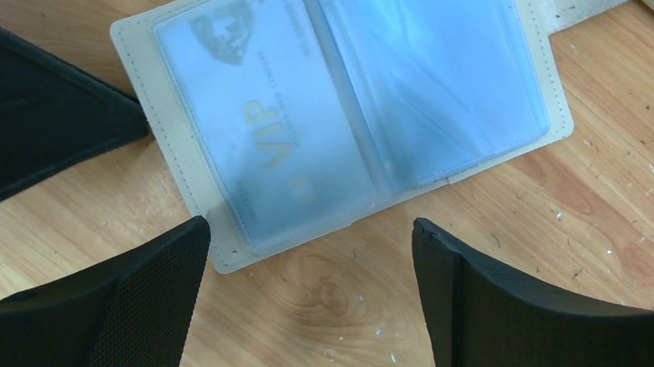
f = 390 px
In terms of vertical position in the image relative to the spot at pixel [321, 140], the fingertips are further down.
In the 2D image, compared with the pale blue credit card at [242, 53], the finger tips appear lower.
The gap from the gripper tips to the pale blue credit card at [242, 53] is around 3in.
